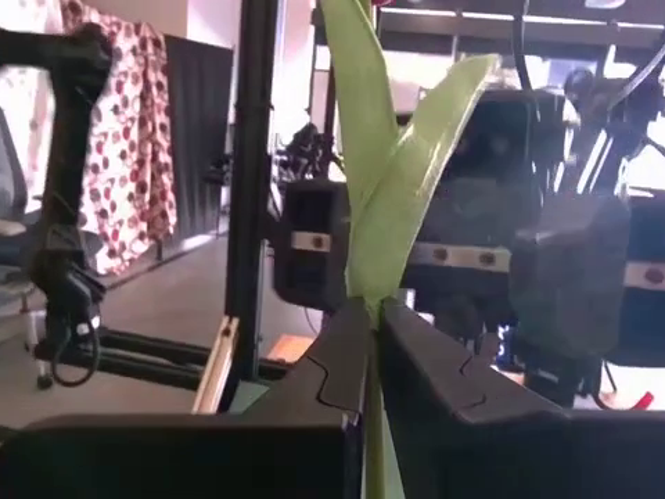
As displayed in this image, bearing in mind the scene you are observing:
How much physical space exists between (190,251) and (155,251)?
33.1 cm

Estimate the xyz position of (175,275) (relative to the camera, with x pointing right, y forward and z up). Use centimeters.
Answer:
(-113.4, 324.5, -18.4)

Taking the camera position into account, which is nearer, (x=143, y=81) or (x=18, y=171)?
(x=18, y=171)

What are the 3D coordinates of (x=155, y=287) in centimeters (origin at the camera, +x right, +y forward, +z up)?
(-116.9, 297.6, -25.1)

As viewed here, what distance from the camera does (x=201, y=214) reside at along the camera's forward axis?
3879mm

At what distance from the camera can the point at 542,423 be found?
0.122 feet

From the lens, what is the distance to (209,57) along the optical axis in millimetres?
3692

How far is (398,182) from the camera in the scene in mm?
117

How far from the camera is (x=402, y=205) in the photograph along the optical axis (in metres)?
0.116

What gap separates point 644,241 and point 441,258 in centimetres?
7.4

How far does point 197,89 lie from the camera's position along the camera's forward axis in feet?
11.974

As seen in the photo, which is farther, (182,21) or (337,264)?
(182,21)

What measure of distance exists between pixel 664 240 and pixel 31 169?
3.015 m

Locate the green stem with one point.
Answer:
(374,294)

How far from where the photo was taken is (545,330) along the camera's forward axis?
16.1 cm

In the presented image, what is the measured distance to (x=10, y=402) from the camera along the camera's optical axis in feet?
5.591

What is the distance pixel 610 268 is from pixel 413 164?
0.289 feet
